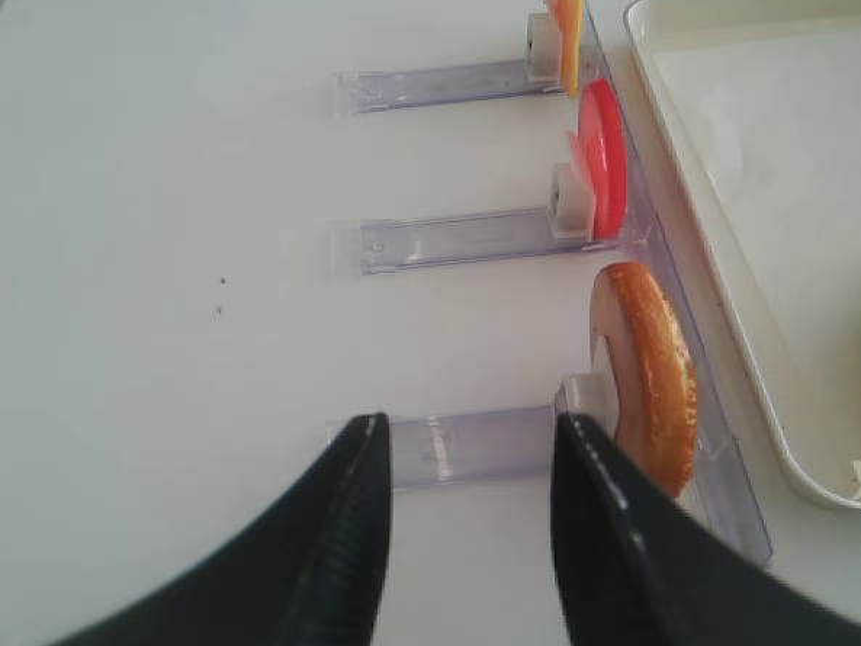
which way to nudge the arm for the tray at <789, 93>, left or right

right

For alignment with the tray at <789, 93>, how much vertical motion in the tool frame does the gripper need?

up by 0.013 m

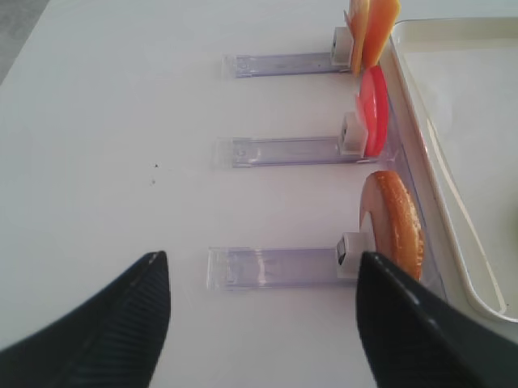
which way to nudge the arm for the tray at <457, 64>, left or right

right

For alignment with the tray at <457, 64>, how much vertical motion in the tool frame does the gripper need?

up by 0.022 m

